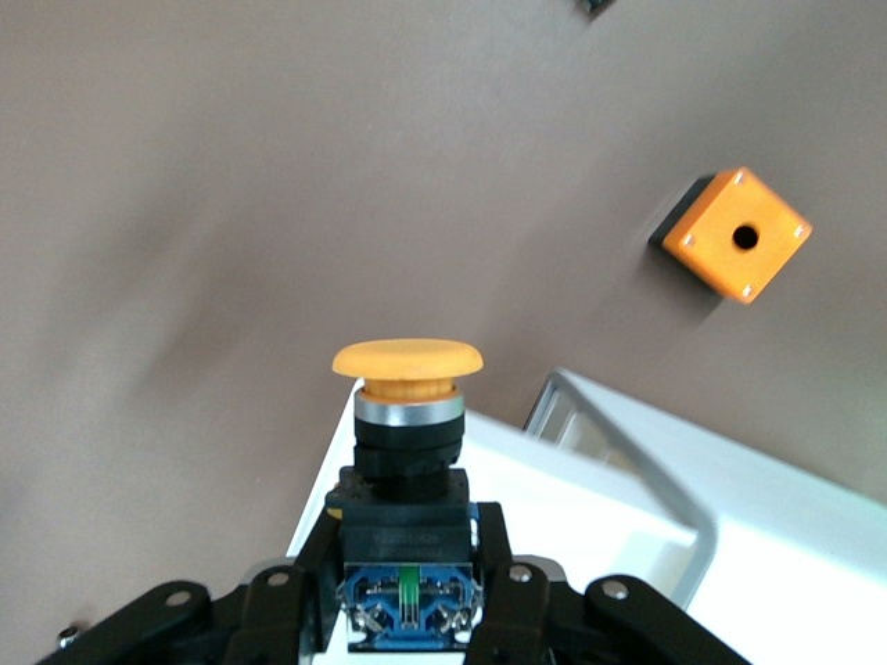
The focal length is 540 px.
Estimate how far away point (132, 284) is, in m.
0.466
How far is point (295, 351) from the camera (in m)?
0.483
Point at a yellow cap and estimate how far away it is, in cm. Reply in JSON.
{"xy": [402, 370], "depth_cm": 13.4}
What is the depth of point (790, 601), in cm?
22.2
